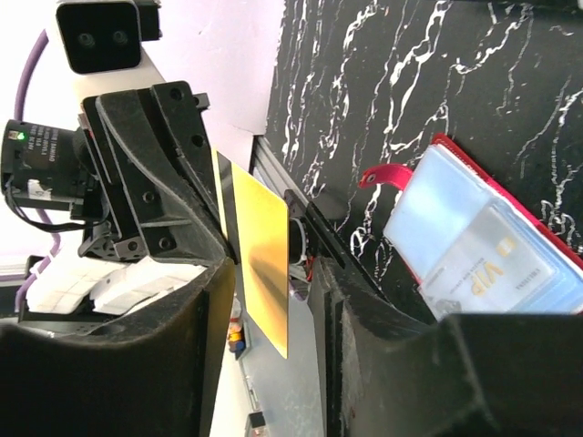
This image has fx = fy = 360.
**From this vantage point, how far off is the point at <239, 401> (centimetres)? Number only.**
90.4

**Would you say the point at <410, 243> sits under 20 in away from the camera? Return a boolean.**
true

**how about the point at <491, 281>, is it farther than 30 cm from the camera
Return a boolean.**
false

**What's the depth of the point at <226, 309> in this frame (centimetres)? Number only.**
12.1

